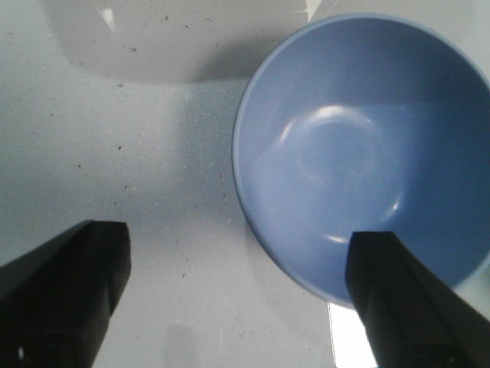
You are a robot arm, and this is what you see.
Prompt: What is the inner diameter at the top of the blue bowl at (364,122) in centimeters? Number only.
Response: 13

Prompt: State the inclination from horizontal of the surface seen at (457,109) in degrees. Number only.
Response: 68

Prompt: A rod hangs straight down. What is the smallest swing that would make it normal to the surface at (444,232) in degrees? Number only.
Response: 68

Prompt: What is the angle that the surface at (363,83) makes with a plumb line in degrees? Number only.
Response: 33

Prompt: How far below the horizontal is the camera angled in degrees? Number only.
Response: 82

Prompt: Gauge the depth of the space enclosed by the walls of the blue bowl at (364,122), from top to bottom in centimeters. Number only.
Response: 5

